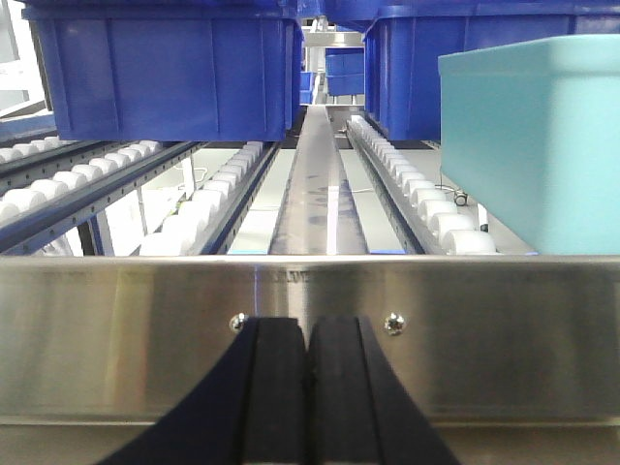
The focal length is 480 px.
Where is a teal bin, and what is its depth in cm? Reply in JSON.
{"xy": [534, 146], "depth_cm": 24.7}
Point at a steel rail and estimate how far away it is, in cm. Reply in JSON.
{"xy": [504, 330], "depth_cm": 19.1}
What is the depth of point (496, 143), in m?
0.31
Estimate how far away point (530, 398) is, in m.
0.19
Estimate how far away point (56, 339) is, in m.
0.20
